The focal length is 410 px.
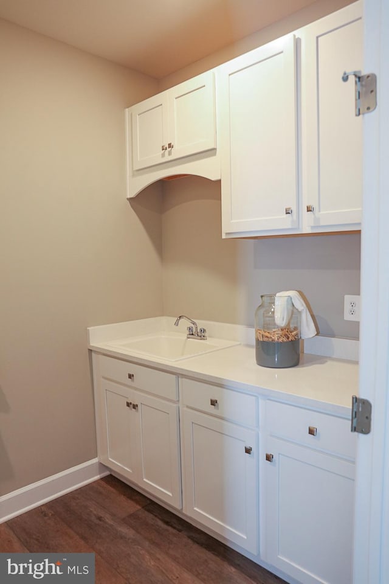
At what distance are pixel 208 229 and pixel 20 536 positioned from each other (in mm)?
1939

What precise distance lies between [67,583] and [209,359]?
1.10 metres

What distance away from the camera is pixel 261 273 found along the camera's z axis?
2.33m

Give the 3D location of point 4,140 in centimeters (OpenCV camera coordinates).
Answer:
(-97, -77, 212)

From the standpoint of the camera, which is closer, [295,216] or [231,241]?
[295,216]

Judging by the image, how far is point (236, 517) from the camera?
70.1 inches

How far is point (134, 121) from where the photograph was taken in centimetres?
257

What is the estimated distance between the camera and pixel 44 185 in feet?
7.51

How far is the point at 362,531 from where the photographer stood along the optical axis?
0.98 m

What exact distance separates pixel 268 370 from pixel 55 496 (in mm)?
1479

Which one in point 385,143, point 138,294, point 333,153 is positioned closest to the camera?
point 385,143

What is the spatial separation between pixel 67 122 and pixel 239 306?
1452 mm

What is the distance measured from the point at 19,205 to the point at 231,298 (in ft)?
4.24

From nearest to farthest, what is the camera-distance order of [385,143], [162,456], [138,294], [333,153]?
[385,143], [333,153], [162,456], [138,294]

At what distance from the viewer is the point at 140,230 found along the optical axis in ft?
9.11

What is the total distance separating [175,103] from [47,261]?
3.71 feet

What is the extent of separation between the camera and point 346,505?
142 cm

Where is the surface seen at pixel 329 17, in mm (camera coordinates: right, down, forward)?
(534, -1084, 1634)

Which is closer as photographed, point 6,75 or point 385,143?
point 385,143

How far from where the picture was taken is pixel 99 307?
8.42 feet

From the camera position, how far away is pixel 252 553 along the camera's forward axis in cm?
174

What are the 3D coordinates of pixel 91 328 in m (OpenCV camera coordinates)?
(-0.63, 0.22, 2.51)

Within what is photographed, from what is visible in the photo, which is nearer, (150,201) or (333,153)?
(333,153)
